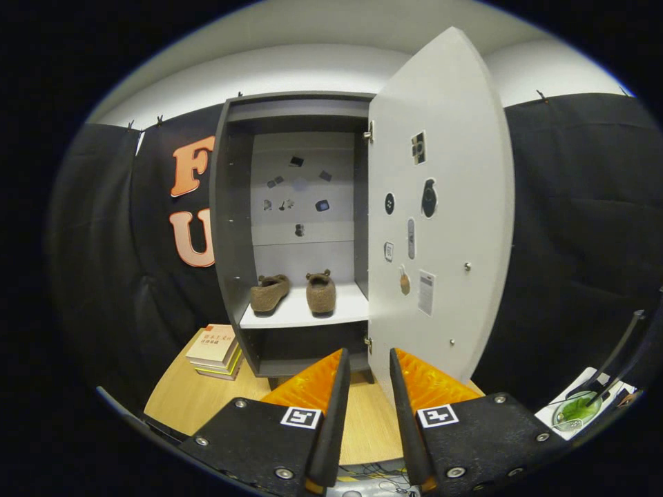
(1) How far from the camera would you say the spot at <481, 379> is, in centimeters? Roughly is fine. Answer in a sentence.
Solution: Seen from the camera, the spot at <481, 379> lies at a depth of 85cm.
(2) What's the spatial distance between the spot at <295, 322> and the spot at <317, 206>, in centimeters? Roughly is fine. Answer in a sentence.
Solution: The vector from the spot at <295, 322> to the spot at <317, 206> has a length of 42cm.
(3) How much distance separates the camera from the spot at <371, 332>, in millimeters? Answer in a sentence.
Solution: The depth of the spot at <371, 332> is 500mm.
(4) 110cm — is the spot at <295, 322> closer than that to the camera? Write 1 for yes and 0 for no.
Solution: 1
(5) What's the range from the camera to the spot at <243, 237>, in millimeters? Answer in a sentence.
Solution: The spot at <243, 237> is at a depth of 616mm.
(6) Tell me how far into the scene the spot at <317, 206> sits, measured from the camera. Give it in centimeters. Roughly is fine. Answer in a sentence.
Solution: The range from the camera to the spot at <317, 206> is 73cm.
